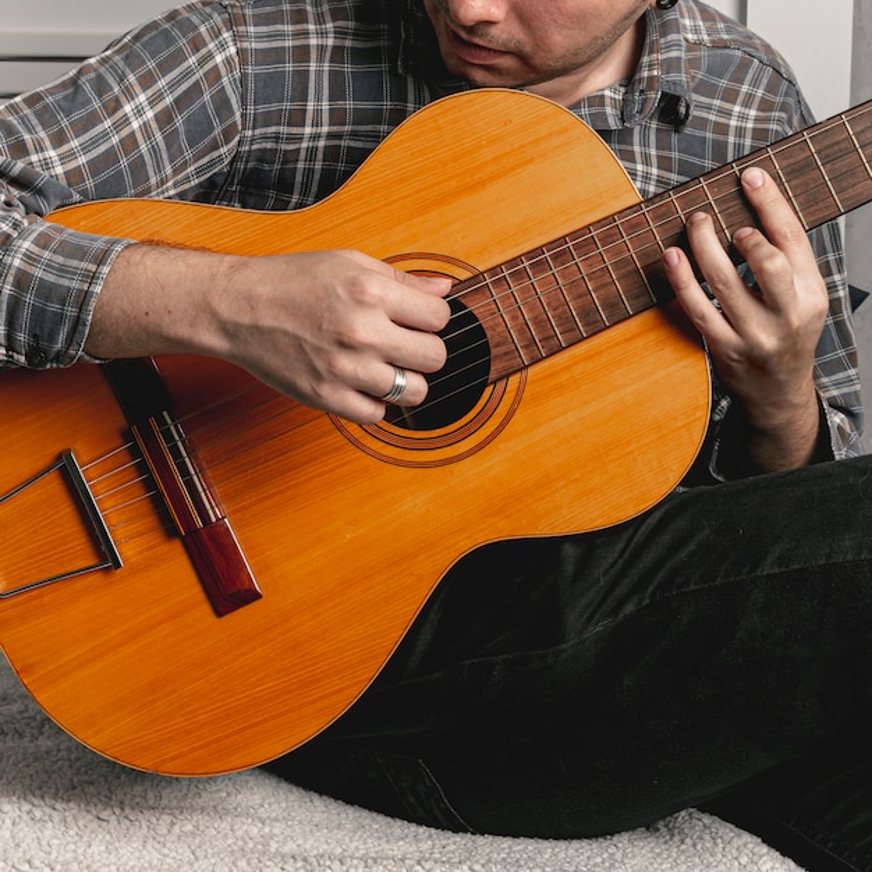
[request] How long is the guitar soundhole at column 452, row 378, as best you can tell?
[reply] 3.2 in
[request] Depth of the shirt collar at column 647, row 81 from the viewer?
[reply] 50.2 in
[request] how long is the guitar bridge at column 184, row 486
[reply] 6.8 in
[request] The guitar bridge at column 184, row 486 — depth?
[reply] 43.0 in
